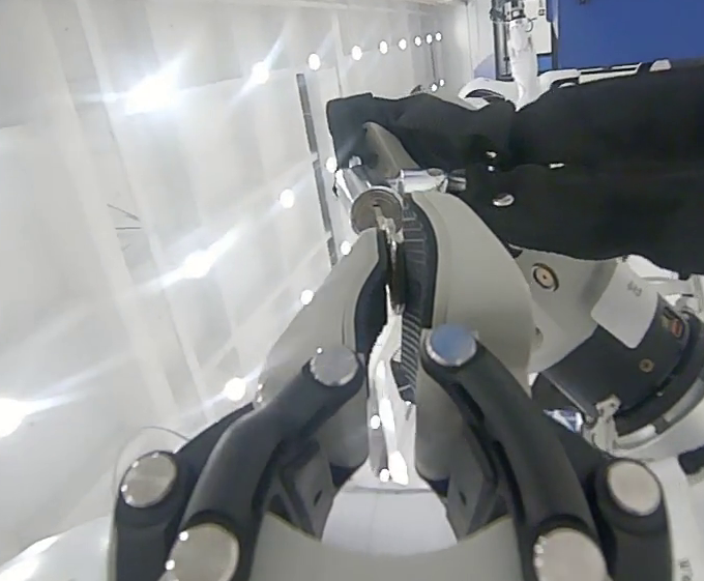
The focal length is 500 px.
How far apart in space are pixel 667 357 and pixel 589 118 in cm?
9.6

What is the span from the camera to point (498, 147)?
169mm

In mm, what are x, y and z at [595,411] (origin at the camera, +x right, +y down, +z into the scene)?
(96, 47, 196)

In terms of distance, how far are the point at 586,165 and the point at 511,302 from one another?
0.287 feet

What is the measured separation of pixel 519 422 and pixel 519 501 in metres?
0.012

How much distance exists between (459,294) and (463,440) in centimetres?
2.8

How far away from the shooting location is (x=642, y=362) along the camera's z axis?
0.186m

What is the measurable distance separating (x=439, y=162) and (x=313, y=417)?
0.434ft

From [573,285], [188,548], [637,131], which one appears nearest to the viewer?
[188,548]

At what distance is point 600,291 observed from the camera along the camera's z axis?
0.595 ft

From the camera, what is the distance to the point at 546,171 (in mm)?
162

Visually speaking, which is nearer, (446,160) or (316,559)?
(316,559)

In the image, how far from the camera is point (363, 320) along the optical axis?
4.15 inches

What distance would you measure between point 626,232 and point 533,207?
0.030 m

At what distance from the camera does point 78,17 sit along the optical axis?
3.221 m

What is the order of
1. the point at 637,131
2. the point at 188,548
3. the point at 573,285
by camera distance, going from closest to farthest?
the point at 188,548, the point at 637,131, the point at 573,285

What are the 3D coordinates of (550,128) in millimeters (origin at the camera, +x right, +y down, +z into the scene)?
(68, -55, 161)

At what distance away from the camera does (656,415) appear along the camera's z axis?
0.187m

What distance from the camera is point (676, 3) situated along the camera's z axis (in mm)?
915

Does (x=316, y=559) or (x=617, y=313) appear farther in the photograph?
(x=617, y=313)

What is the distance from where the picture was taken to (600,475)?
73mm

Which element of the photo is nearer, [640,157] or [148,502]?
[148,502]

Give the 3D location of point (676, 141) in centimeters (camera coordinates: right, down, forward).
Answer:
(10.4, -4.7, 14.9)
